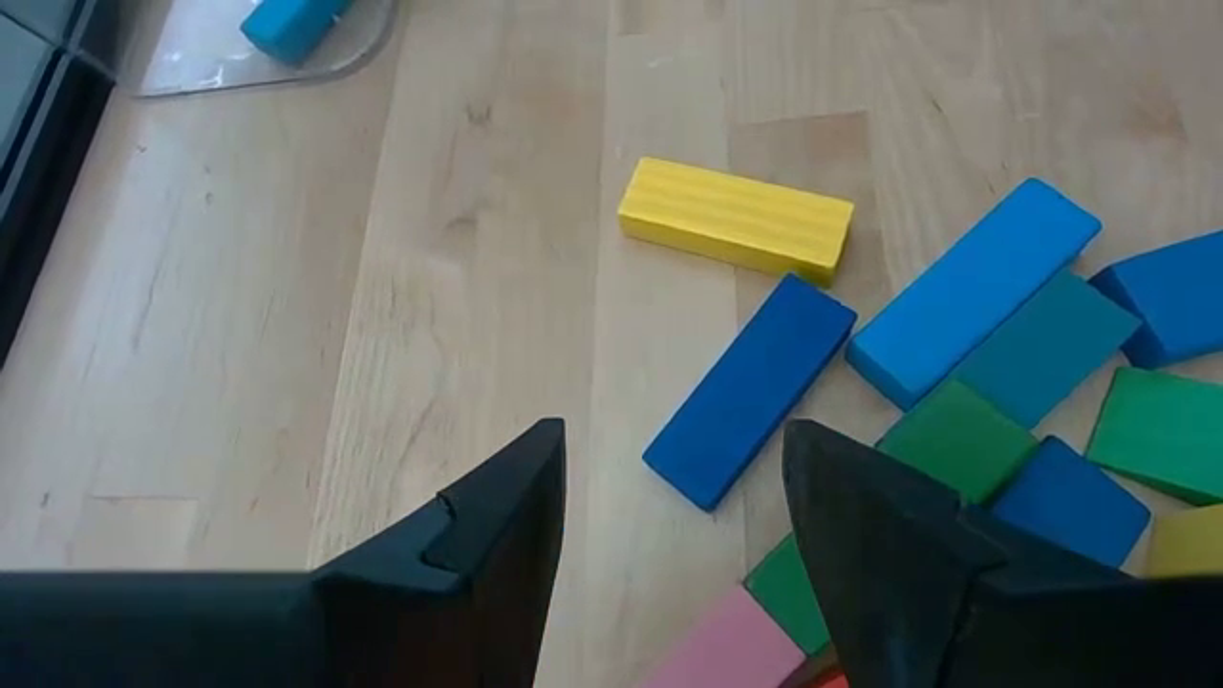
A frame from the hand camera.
width of the yellow block at pixel (771, 228), in inches?
=> 1.1
Depth reading at the yellow block at pixel (771, 228), in inches?
=> 7.6
Give an estimate of the overall length of the yellow block at pixel (771, 228). In inches, please.
=> 2.8
